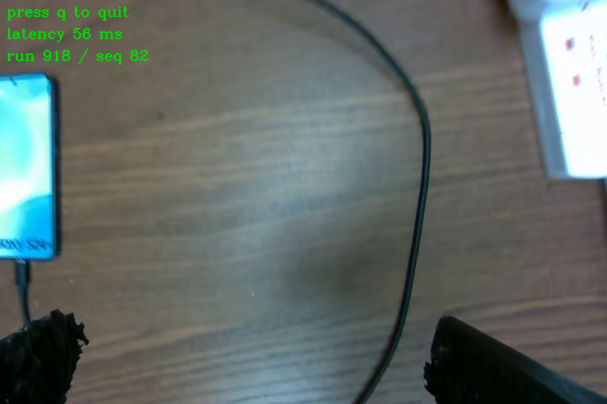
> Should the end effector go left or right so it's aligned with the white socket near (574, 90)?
Right
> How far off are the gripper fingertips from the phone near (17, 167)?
12.0 inches
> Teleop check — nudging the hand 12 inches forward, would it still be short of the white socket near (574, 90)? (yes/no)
No
